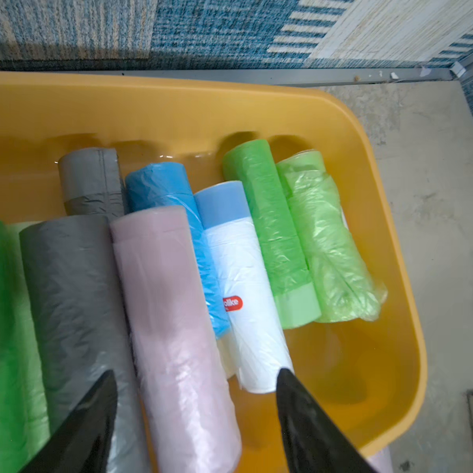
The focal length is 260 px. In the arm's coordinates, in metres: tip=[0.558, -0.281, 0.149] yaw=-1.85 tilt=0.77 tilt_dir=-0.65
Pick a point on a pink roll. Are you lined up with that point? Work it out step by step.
Pink roll: pixel (172, 320)
Going straight down, the gripper lands at: (172, 357)
Offset right in the image ≈ -0.001 m
Offset up in the image ≈ 0.016 m
Image right, in the arm's axes = (cos(yaw), sin(yaw)) = (cos(-1.85), sin(-1.85)) = (-0.276, -0.961)
Image up, in the arm's axes = (-sin(yaw), cos(yaw)) = (0.961, -0.276)
Move = offset right × image right + offset up × image up = -0.001 × (-0.276, -0.961) + 0.016 × (0.961, -0.276) = (0.016, -0.003) m
Target = tip + move = (0.558, -0.281) + (0.016, -0.003) = (0.574, -0.284) m
Distance to move = √(0.016² + (-0.003)²) = 0.016 m
Lined up (within 0.02 m)? 0.016 < 0.02, so yes
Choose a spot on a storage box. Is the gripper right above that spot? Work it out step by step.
Storage box: pixel (119, 85)
Going straight down, the gripper lands at: (172, 357)
Offset right in the image ≈ -0.034 m
Offset up in the image ≈ 0.141 m
Image right, in the arm's axes = (cos(yaw), sin(yaw)) = (cos(-1.85), sin(-1.85)) = (-0.276, -0.961)
Image up, in the arm's axes = (-sin(yaw), cos(yaw)) = (0.961, -0.276)
Move = offset right × image right + offset up × image up = -0.034 × (-0.276, -0.961) + 0.141 × (0.961, -0.276) = (0.145, -0.006) m
Target = tip + move = (0.558, -0.281) + (0.145, -0.006) = (0.703, -0.287) m
Distance to move = √(0.145² + (-0.006)²) = 0.145 m
Lined up (within 0.02 m)? 0.145 ≥ 0.02, so no
